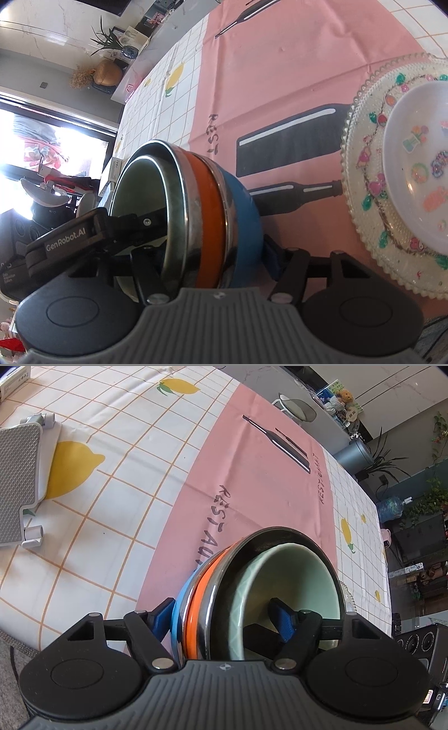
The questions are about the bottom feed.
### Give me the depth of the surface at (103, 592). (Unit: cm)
~14.3 centimetres

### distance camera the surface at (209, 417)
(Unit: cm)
~27.0 centimetres

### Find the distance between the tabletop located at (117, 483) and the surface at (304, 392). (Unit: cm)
~166.4 centimetres

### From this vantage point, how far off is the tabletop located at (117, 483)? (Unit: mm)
~172 millimetres

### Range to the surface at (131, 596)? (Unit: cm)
~15.5 centimetres

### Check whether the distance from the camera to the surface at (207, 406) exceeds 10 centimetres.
Yes

